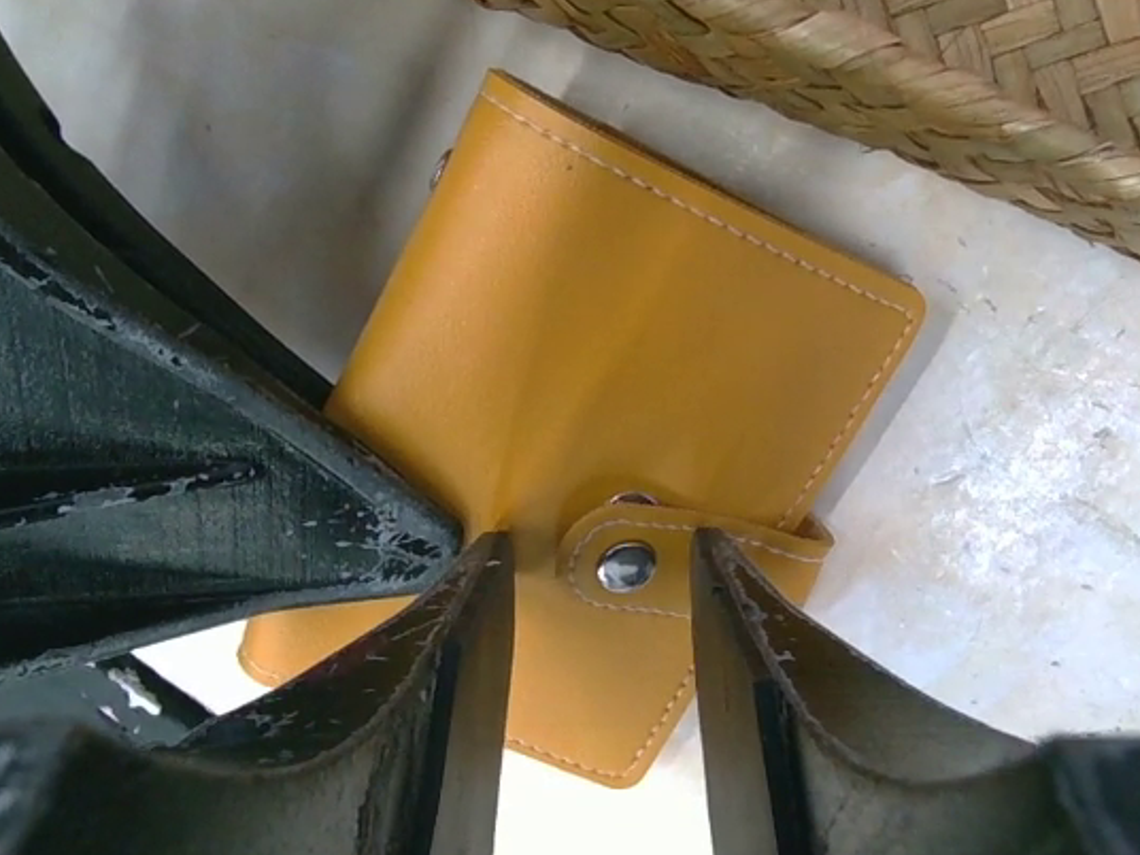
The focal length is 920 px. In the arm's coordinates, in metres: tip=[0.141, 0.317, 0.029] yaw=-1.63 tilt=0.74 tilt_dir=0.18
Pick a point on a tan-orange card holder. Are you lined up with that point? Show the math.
Tan-orange card holder: at (630, 351)
Spot straight below the gripper: (603, 548)
Offset right in the image ~ 0.005 m
Offset up in the image ~ 0.032 m
Image right, in the arm's axes = (cos(yaw), sin(yaw)) = (cos(-1.63), sin(-1.63)) = (-0.059, -0.998)
Image up, in the arm's axes = (-sin(yaw), cos(yaw)) = (0.998, -0.059)
Move = offset right * image right + offset up * image up = 0.005 * (-0.059, -0.998) + 0.032 * (0.998, -0.059) = (0.032, -0.007) m
New position = tip + move = (0.141, 0.317) + (0.032, -0.007) = (0.173, 0.310) m
Distance to move = sqrt(0.032**2 + (-0.007)**2) = 0.033 m
Lined up (within 0.02 m)? 0.033 >= 0.02, so no
